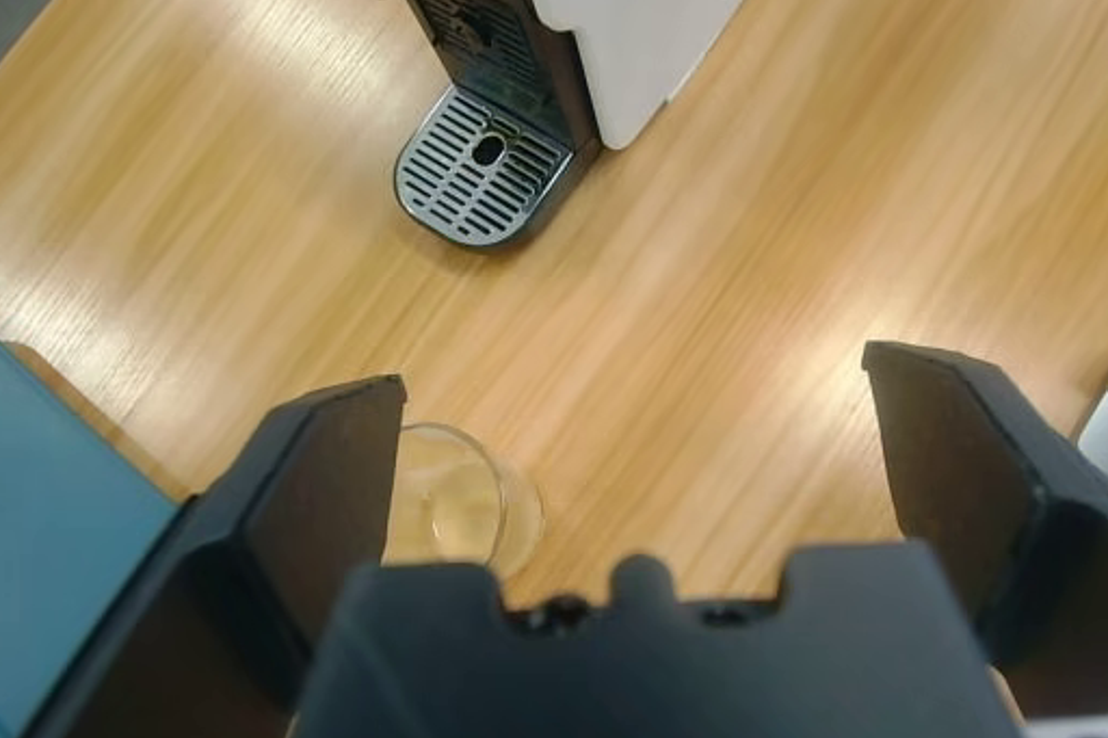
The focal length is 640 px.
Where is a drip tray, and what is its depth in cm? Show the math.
Pixel: (475, 174)
Edge pixels: (441, 231), (511, 115)
Size in the image = sqrt((511 - 441)**2 + (231 - 115)**2) = 135 px
True size ~ 7.3 cm
Distance from the camera = focal length * true size / size in the image = 640 * 7.3 / 135 = 34.6 cm
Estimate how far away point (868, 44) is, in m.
0.36
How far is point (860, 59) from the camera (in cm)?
35.8
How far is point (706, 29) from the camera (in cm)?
35.2
